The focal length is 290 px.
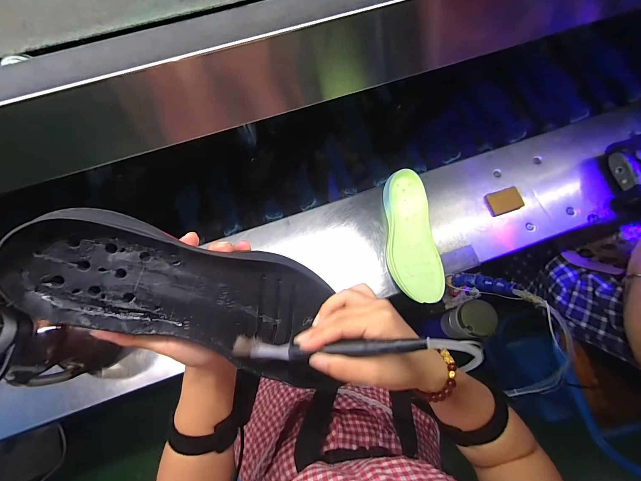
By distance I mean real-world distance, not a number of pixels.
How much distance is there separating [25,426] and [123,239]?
61.2 cm

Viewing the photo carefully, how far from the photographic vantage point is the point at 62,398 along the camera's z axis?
0.555m

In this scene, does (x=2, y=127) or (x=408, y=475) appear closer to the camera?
(x=408, y=475)

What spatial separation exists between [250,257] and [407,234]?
1.388ft

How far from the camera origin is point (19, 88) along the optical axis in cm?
23.3

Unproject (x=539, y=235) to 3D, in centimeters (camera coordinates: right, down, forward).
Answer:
(49.2, -1.1, 65.3)

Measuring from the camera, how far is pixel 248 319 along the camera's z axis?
0.289m

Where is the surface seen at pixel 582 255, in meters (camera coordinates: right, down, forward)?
(0.694, 0.041, 0.770)

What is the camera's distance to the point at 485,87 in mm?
816

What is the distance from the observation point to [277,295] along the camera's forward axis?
0.297m

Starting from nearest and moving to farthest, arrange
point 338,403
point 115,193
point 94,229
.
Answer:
point 94,229, point 338,403, point 115,193

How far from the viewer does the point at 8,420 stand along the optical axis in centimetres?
55.3

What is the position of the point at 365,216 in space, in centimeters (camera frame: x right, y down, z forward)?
(10.1, -5.3, 65.6)

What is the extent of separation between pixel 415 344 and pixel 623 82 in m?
1.205

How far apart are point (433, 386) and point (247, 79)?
0.701m

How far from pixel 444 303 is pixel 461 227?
17.7 cm

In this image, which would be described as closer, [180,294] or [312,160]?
[180,294]

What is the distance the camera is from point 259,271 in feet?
0.939

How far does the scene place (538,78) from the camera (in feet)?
2.820

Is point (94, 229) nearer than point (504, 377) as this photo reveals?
Yes

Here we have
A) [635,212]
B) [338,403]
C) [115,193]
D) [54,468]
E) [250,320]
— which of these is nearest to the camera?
[250,320]

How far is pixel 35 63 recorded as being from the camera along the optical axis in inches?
9.60

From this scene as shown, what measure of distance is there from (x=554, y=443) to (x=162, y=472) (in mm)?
1640
